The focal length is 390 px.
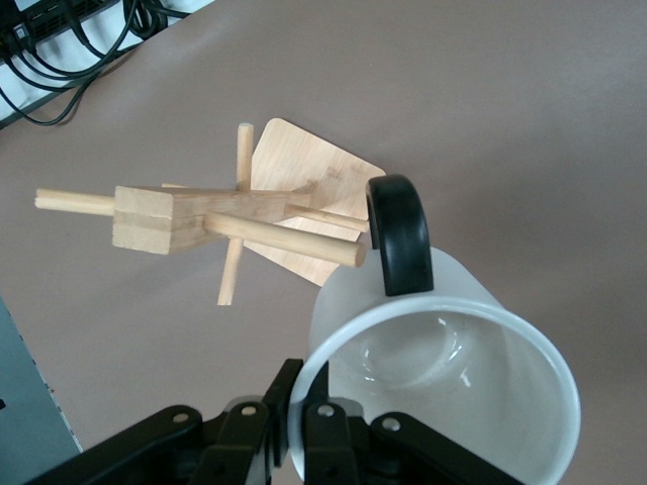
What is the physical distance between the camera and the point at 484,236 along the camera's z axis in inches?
18.44

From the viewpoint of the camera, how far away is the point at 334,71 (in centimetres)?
46.7

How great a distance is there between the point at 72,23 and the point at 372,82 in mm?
378

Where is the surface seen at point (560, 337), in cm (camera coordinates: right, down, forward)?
(28.4, 11.1, 47.2)

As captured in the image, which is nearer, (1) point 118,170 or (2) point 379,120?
(2) point 379,120

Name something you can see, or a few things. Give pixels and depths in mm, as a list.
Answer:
- cup wall [476,332]: 190 mm
- handle [398,234]: 124 mm

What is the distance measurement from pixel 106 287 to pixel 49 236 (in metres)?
0.11

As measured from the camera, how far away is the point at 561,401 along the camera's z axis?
0.13 meters

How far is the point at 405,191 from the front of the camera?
0.426 feet

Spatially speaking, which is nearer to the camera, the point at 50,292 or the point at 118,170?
the point at 118,170

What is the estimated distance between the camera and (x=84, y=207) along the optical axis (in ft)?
0.61

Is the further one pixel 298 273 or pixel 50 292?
pixel 50 292

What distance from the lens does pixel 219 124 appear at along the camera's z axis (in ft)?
1.62

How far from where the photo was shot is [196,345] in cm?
53.5

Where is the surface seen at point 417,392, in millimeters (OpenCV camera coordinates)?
(46, 75, 201)

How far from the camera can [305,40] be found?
18.38 inches

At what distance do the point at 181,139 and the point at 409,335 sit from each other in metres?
0.42

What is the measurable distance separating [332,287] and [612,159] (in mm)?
432
